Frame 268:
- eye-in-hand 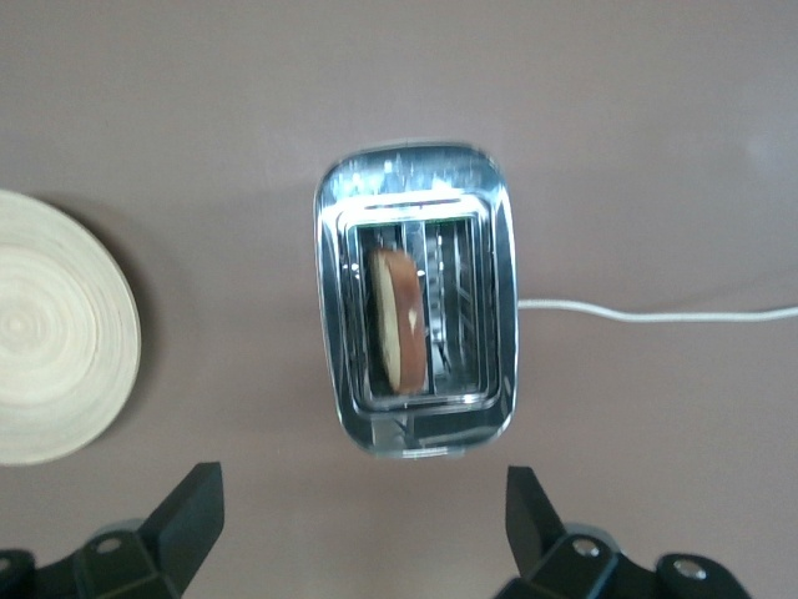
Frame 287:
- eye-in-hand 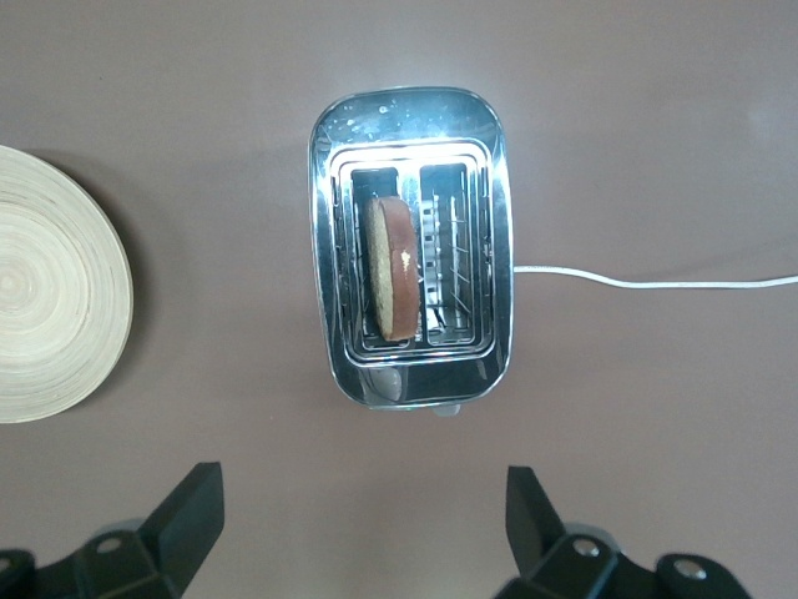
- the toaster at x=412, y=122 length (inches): 9.7
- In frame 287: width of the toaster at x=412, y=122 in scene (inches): 6.1
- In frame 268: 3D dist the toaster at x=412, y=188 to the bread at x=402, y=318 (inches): 4.1
